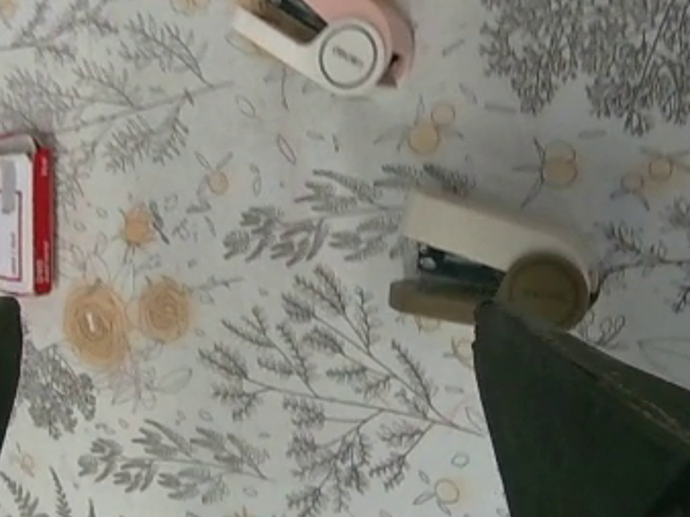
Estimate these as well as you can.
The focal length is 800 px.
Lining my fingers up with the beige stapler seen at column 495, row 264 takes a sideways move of 3 inches to the right.
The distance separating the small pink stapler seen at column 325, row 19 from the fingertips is 6 inches.
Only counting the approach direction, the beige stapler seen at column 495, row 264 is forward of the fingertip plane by 3 inches.
